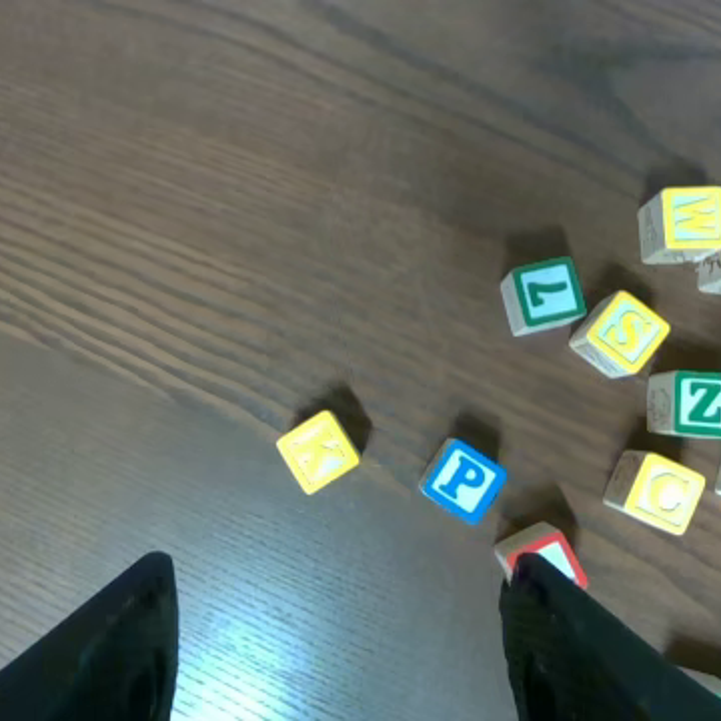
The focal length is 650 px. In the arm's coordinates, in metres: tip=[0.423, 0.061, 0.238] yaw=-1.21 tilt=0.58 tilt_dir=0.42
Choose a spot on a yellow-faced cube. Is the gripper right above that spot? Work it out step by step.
Yellow-faced cube: pixel (319, 453)
Where the gripper would land: (350, 486)
Error right in the image ≈ -0.015 m
Error up in the image ≈ 0.017 m
Image right, in the arm's axes = (cos(yaw), sin(yaw)) = (cos(-1.21), sin(-1.21)) = (0.353, -0.936)
Image up, in the arm's axes = (-sin(yaw), cos(yaw)) = (0.936, 0.353)
Move = error right × image right + error up × image up = -0.015 × (0.353, -0.936) + 0.017 × (0.936, 0.353) = (0.011, 0.020) m
Target = tip + move = (0.423, 0.061) + (0.011, 0.020) = (0.434, 0.081) m
Length of the move = √(0.011² + 0.020²) = 0.023 m
Lined up (within 0.02 m)? 0.023 ≥ 0.02, so no
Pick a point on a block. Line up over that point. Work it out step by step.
Block: pixel (617, 339)
Where the gripper would land: (350, 486)
Error right in the image ≈ 0.127 m
Error up in the image ≈ 0.072 m
Image right, in the arm's axes = (cos(yaw), sin(yaw)) = (cos(-1.21), sin(-1.21)) = (0.353, -0.936)
Image up, in the arm's axes = (-sin(yaw), cos(yaw)) = (0.936, 0.353)
Move = error right × image right + error up × image up = 0.127 × (0.353, -0.936) + 0.072 × (0.936, 0.353) = (0.112, -0.093) m
Target = tip + move = (0.423, 0.061) + (0.112, -0.093) = (0.535, -0.032) m
Length of the move = √(0.112² + (-0.093)²) = 0.146 m
Lined up before moving (within 0.02 m)? 0.146 ≥ 0.02, so no
